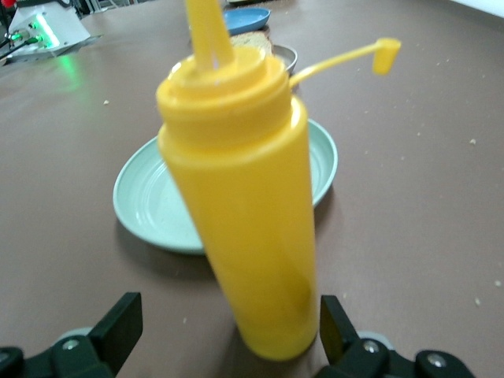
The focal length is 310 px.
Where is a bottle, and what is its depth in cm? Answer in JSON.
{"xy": [233, 137], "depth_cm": 7.5}
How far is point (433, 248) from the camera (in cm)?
20.4
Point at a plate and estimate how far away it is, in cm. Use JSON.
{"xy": [150, 206], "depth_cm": 26.4}
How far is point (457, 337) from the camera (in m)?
0.161
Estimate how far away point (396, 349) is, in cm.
16.1
